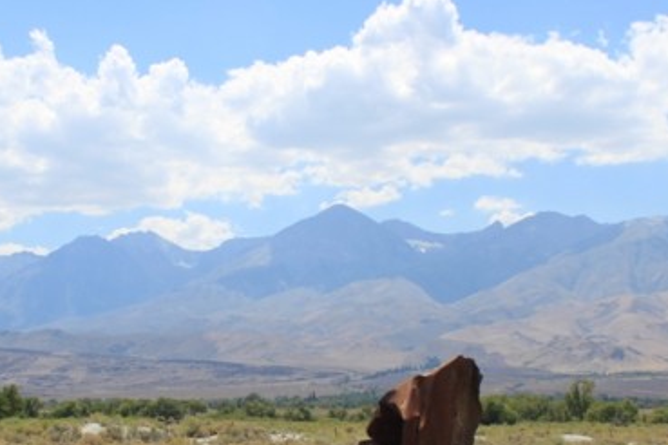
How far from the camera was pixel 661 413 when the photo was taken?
159ft

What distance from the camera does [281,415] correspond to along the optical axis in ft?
182

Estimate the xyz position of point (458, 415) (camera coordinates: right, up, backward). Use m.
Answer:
(0.30, -0.47, -2.98)

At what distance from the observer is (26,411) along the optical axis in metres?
47.1

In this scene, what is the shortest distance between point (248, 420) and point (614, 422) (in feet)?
43.7

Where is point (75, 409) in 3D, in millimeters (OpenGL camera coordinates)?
(-11578, -8380, -53869)

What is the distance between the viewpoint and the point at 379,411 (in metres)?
3.05

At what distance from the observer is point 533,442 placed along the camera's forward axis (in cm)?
2983

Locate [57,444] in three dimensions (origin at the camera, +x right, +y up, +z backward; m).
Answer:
(-6.95, -5.56, -30.11)

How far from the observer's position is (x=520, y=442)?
1176 inches

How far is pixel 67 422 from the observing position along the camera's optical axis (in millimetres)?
38627

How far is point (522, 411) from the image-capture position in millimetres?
50054

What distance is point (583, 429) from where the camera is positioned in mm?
37844
